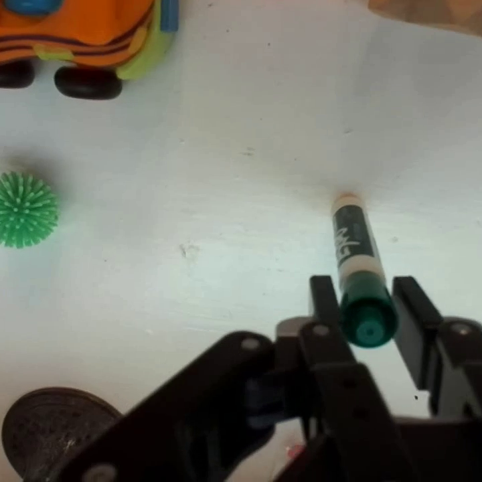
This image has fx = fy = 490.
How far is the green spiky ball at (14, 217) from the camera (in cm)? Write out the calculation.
True size ≈ 3.6 cm
Endpoints: (11, 246), (21, 174)
Size in pixels = √((21 - 11)² + (246 - 174)²) = 73 px
Depth = focal length × true size / size in pixels = 490 × 3.6 / 73 = 24.2 cm
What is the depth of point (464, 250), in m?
0.26
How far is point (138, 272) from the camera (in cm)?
27.6
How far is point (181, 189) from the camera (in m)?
0.26
